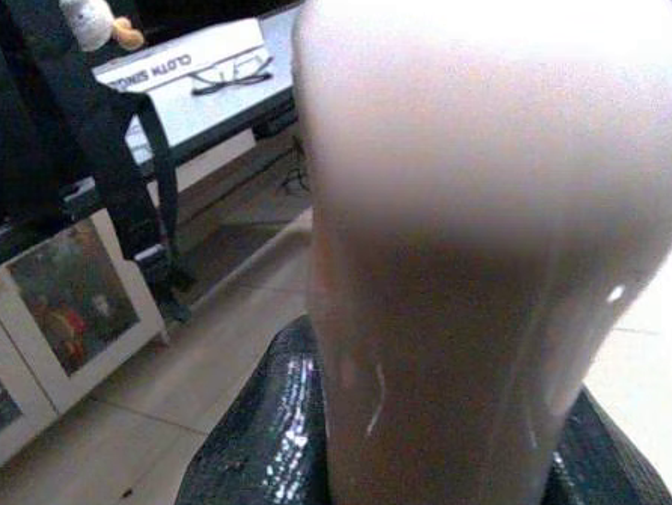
From where the camera sits, does point (281, 347) lie nearer than point (204, 56)? True or false?
True

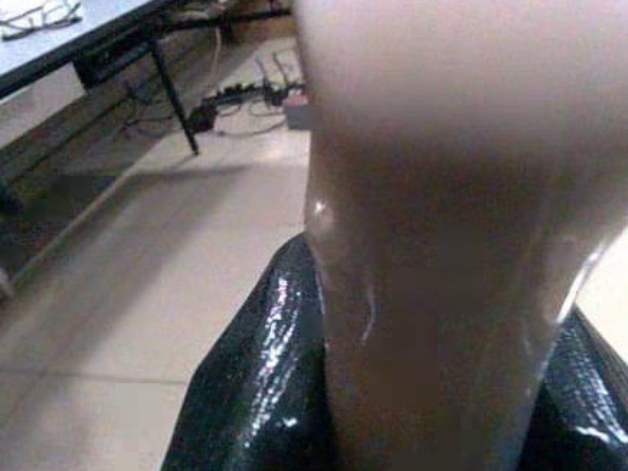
From where the camera sits, does point (542, 82) lie nearer than point (41, 62)? True or false?
True

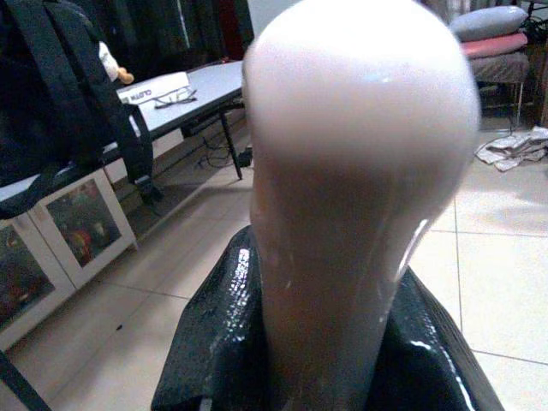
From where the camera sits, does point (39, 89) lie nearer than point (68, 175)? True or false?
True

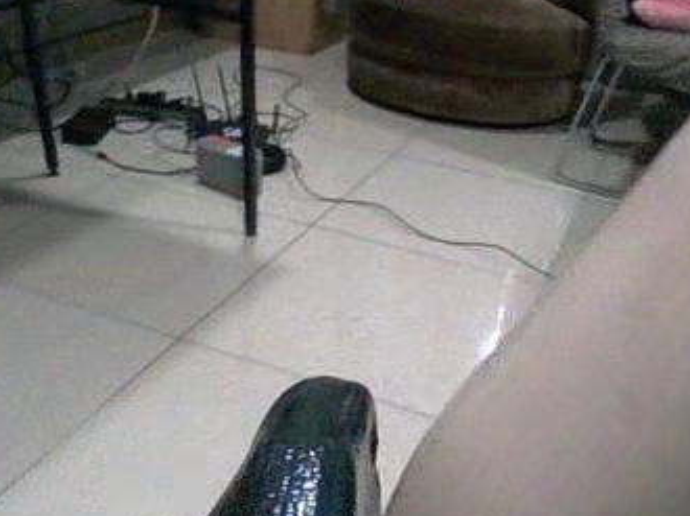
From where the camera sits, does point (609, 414) lie nearer than point (44, 466)? True or false?
True

